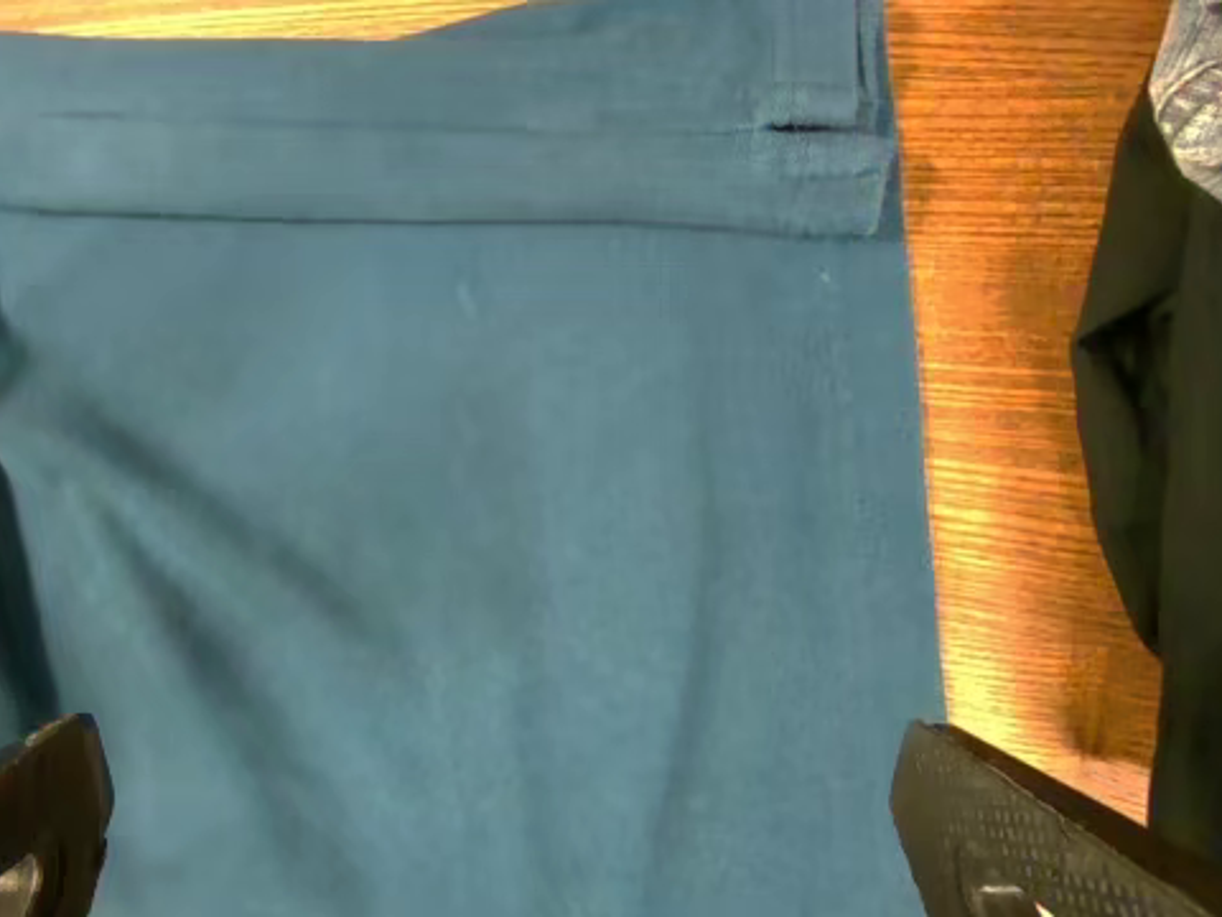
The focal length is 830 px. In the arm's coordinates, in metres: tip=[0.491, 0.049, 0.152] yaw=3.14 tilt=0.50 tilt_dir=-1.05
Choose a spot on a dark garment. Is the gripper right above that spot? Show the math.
Dark garment: at (1192, 357)
Where the gripper would land: (661, 571)
Offset right in the image ≈ 0.122 m
Offset up in the image ≈ 0.056 m
Image right, in the arm's axes = (cos(yaw), sin(yaw)) = (cos(3.14), sin(3.14)) = (-1.000, 0.002)
Image up, in the arm's axes = (-sin(yaw), cos(yaw)) = (-0.002, -1.000)
Move = offset right * image right + offset up * image up = 0.122 * (-1.000, 0.002) + 0.056 * (-0.002, -1.000) = (-0.122, -0.056) m
Target = tip + move = (0.491, 0.049) + (-0.122, -0.056) = (0.369, -0.007) m
Distance to move = sqrt((-0.122)^2 + (-0.056)^2) = 0.134 m
Lined up (within 0.02 m)? 0.134 >= 0.02, so no
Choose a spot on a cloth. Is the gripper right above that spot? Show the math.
Cloth: at (314, 380)
Where the gripper would land: (661, 571)
Offset right in the image ≈ -0.118 m
Offset up in the image ≈ 0.060 m
Image right, in the arm's axes = (cos(yaw), sin(yaw)) = (cos(3.14), sin(3.14)) = (-1.000, 0.002)
Image up, in the arm's axes = (-sin(yaw), cos(yaw)) = (-0.002, -1.000)
Move = offset right * image right + offset up * image up = -0.118 * (-1.000, 0.002) + 0.060 * (-0.002, -1.000) = (0.118, -0.060) m
Target = tip + move = (0.491, 0.049) + (0.118, -0.060) = (0.609, -0.011) m
Distance to move = sqrt(0.118^2 + (-0.060)^2) = 0.132 m
Lined up (within 0.02 m)? 0.132 >= 0.02, so no
